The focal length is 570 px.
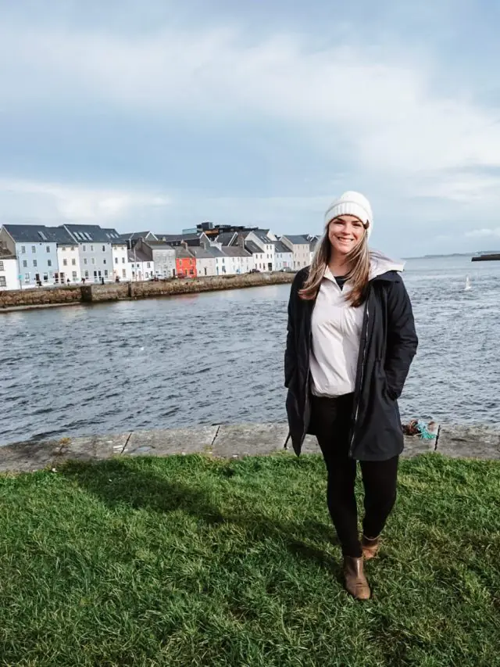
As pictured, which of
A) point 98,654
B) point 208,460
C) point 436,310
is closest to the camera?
point 98,654

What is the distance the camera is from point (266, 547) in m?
3.59

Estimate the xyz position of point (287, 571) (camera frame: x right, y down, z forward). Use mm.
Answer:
(219, 1375, 3303)

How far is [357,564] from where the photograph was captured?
3146 millimetres

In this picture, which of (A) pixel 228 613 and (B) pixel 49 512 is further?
(B) pixel 49 512

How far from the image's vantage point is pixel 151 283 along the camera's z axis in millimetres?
69000

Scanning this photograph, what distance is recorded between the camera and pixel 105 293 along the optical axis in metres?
63.2

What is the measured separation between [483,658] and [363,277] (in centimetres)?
186

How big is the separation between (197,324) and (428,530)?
104 ft

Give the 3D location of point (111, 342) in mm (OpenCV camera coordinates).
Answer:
(-6781, 458, 27891)

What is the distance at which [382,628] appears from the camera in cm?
284

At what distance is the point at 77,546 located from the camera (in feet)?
12.5

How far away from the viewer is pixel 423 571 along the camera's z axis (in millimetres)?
3238

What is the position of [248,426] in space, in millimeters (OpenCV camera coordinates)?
(-14, 1098, 6734)

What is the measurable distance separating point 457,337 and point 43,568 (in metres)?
21.4

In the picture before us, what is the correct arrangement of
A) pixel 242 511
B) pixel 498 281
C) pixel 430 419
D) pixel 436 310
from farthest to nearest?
1. pixel 498 281
2. pixel 436 310
3. pixel 430 419
4. pixel 242 511

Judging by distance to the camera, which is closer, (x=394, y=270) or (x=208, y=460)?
(x=394, y=270)

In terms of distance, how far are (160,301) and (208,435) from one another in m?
56.1

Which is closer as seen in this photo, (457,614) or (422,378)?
(457,614)

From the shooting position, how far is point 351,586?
10.1ft

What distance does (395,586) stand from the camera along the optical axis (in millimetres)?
3119

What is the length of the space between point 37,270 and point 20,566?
76.3 metres

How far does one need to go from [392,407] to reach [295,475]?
2.07 meters
